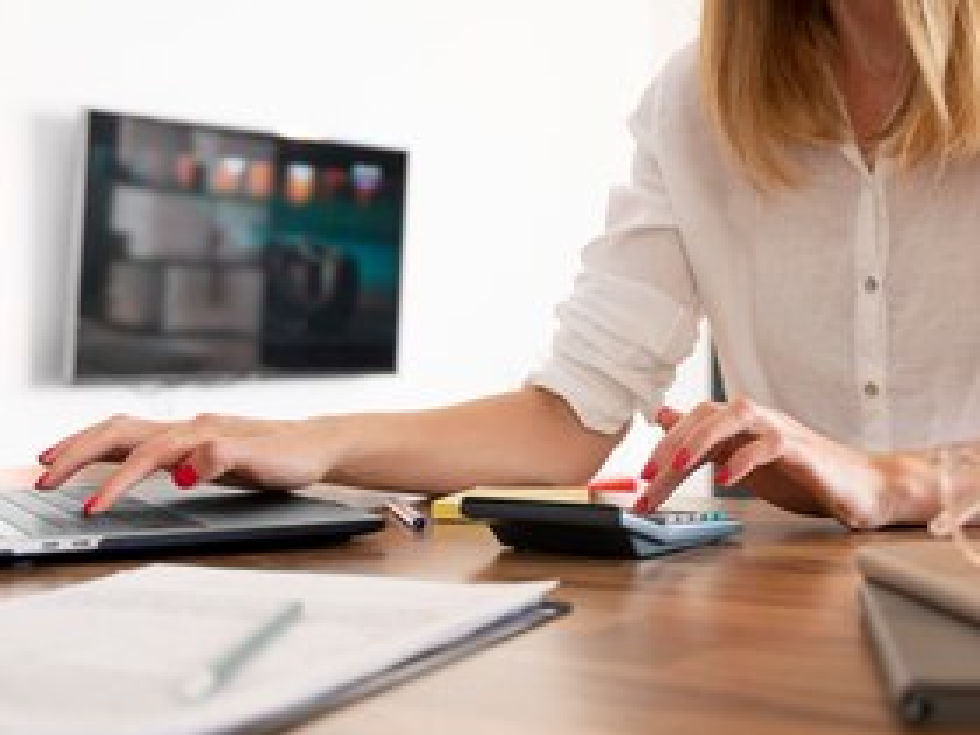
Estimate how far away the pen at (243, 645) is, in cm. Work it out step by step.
Opposite edges: (188, 699), (298, 600)
Actual size parallel to the image plane ≈ 5.1 cm
Apparent size = √((298 − 188)² + (699 − 600)²) = 148 px
Focal length ≈ 1690 px
Depth = focal length × actual size / apparent size = 1690 × 5.1 / 148 = 58.2 cm
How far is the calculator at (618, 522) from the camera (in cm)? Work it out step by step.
Opposite edges: (461, 515), (736, 538)
Actual size parallel to the image plane ≈ 16.3 cm
Apparent size = √((736 − 461)² + (538 − 515)²) = 276 px
Depth = focal length × actual size / apparent size = 1690 × 16.3 / 276 = 99.8 cm
